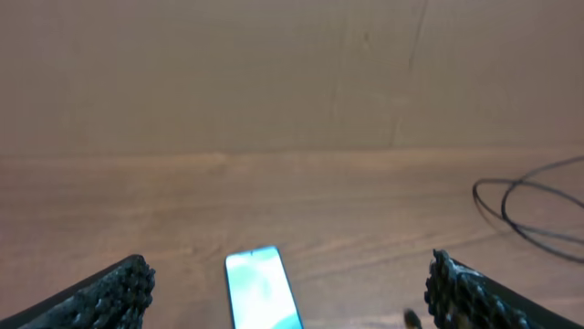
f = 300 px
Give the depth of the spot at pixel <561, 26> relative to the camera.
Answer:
Seen from the camera, the spot at pixel <561, 26> lies at a depth of 566 mm.
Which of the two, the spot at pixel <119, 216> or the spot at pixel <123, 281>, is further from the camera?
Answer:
When the spot at pixel <119, 216> and the spot at pixel <123, 281> are compared by camera distance, the farther is the spot at pixel <119, 216>.
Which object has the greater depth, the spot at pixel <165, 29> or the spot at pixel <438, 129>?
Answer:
Depth comparison of the spot at pixel <165, 29> and the spot at pixel <438, 129>: the farther is the spot at pixel <438, 129>.
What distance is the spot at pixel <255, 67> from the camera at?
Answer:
Judging by eye, the spot at pixel <255, 67> is 548 mm from the camera.
